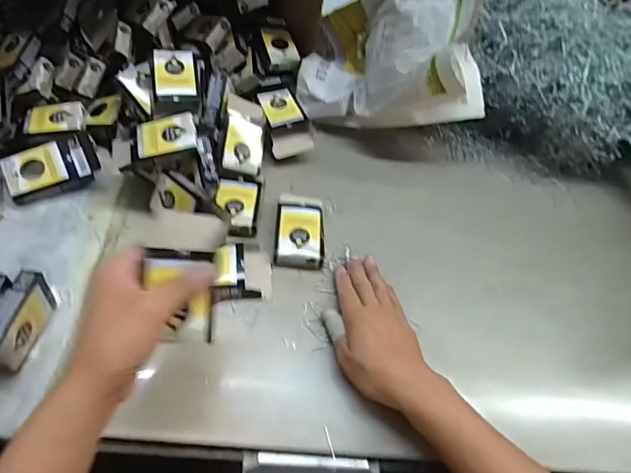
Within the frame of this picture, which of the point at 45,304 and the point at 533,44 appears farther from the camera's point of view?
the point at 533,44

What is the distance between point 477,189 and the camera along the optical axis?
627 mm

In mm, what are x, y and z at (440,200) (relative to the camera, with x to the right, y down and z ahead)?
(161, -47, 604)

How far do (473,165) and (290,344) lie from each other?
38.3 cm

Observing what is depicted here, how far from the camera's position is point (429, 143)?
2.216 ft

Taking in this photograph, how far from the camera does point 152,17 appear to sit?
0.577 metres

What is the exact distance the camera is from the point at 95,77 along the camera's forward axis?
556 mm

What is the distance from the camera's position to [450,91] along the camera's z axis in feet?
1.729

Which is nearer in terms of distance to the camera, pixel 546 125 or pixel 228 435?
pixel 228 435

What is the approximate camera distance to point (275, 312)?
0.471 metres

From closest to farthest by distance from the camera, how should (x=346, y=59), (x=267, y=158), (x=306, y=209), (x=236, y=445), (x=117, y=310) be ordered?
(x=117, y=310), (x=236, y=445), (x=306, y=209), (x=267, y=158), (x=346, y=59)

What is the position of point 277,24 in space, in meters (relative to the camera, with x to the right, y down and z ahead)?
(-0.057, -0.315, 0.665)

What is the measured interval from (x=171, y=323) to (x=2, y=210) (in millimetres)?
299

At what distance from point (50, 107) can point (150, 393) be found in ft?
1.233

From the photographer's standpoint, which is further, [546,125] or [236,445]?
[546,125]

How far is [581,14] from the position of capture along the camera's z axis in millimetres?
596

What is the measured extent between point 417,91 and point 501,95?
0.172 meters

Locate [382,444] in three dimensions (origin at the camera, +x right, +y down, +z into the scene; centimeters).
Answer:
(5.6, 17.7, 40.2)

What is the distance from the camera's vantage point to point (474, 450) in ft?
1.196

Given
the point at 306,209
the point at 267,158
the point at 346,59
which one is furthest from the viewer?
the point at 346,59

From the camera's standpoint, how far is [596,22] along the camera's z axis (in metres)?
0.594

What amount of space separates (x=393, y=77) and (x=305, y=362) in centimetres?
35.2

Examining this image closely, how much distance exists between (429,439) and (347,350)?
0.098 metres
